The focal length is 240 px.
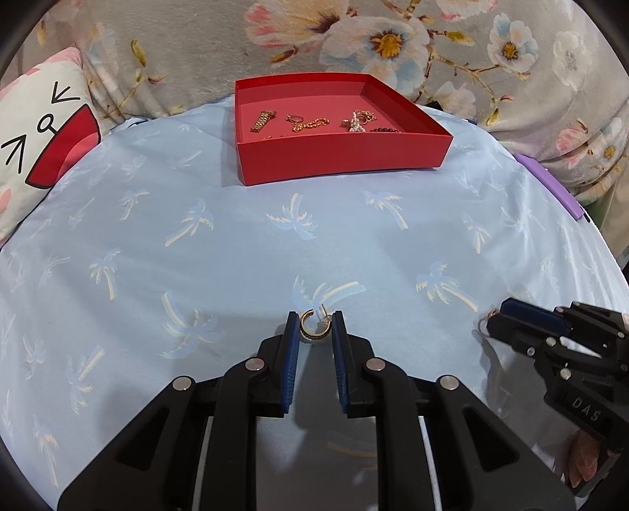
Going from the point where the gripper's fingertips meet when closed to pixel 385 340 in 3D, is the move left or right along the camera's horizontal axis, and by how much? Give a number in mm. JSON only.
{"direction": "right", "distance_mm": 41}

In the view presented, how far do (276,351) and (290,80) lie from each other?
1.362ft

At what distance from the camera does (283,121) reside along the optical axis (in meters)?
0.306

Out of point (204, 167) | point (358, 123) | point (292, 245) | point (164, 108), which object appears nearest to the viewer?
point (292, 245)

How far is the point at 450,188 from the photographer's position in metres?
0.254

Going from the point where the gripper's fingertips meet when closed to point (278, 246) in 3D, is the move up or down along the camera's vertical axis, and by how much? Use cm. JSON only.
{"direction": "up", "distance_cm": 4.1}

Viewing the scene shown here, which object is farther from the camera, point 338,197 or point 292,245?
point 338,197

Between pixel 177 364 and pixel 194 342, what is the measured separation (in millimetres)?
17

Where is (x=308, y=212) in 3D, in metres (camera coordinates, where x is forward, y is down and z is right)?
(0.199, -0.035, -0.006)

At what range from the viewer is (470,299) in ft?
0.498

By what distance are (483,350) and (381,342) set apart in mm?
77

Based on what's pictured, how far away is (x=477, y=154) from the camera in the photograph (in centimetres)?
32.2

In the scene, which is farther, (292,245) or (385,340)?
(292,245)

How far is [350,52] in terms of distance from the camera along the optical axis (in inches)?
13.14

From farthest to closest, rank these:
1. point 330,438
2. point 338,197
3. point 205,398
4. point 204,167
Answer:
point 204,167 → point 338,197 → point 330,438 → point 205,398

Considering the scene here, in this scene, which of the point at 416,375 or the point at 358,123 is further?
the point at 358,123

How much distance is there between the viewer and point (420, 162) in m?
0.253

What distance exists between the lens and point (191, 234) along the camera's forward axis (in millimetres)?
174

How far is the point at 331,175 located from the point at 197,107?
0.354 m

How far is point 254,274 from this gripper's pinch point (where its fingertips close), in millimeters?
51

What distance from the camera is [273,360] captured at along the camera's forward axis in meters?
0.085

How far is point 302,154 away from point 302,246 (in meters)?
0.093

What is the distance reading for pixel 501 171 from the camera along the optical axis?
0.327 metres

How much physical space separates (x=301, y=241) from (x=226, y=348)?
0.304 feet

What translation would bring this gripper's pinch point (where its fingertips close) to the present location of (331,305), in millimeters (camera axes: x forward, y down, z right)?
(13, -4, 11)

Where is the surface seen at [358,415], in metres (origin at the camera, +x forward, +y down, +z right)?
(0.066, 0.053, 0.015)

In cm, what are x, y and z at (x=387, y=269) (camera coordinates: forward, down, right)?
(16.6, 1.0, 5.2)
